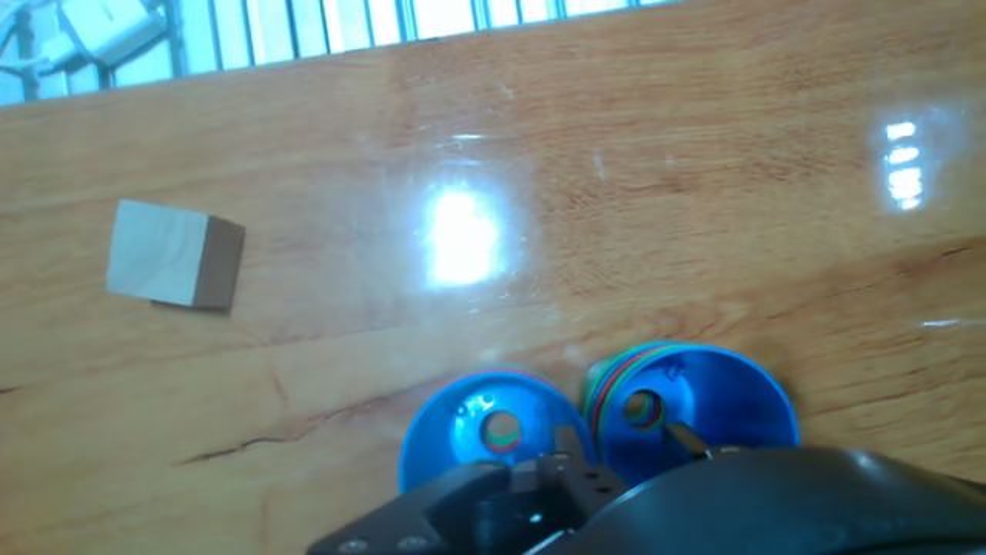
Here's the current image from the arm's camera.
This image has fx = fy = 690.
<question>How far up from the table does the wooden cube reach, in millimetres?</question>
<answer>53 millimeters</answer>
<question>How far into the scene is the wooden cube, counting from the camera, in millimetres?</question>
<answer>357 millimeters</answer>
